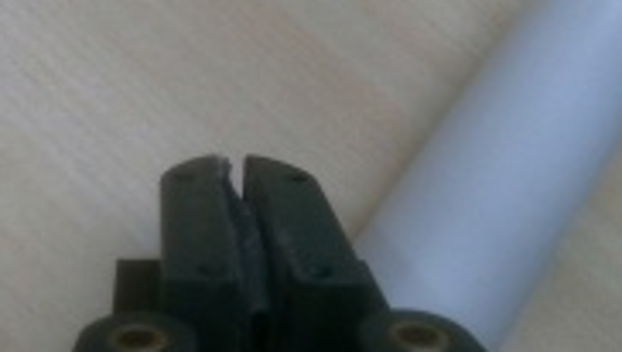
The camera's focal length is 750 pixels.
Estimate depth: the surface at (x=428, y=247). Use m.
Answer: 0.109 meters
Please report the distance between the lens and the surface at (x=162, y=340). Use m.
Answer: 0.070 meters
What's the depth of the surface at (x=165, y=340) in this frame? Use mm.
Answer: 69 millimeters
